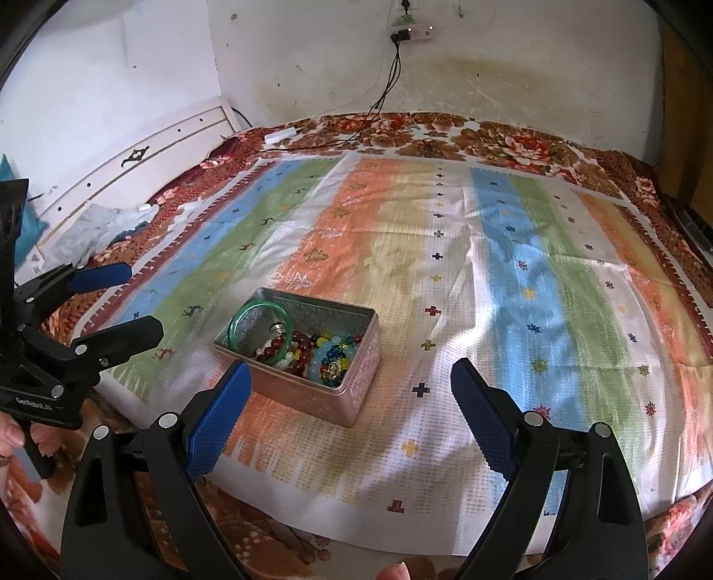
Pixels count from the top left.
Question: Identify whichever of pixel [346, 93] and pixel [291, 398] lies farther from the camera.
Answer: pixel [346, 93]

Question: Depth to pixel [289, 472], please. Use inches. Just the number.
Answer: 7.8

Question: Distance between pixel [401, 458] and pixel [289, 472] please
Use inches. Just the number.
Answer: 3.8

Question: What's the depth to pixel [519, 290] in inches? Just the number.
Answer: 13.1

